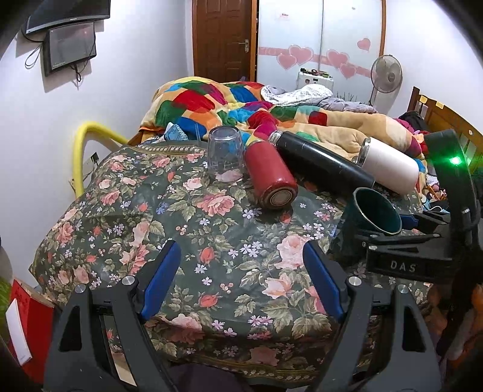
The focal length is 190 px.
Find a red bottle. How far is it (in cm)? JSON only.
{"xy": [275, 187], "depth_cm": 24.6}
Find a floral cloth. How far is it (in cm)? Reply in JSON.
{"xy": [242, 308], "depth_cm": 18.4}
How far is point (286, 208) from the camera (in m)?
0.286
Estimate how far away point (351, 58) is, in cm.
142.0
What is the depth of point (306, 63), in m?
1.612
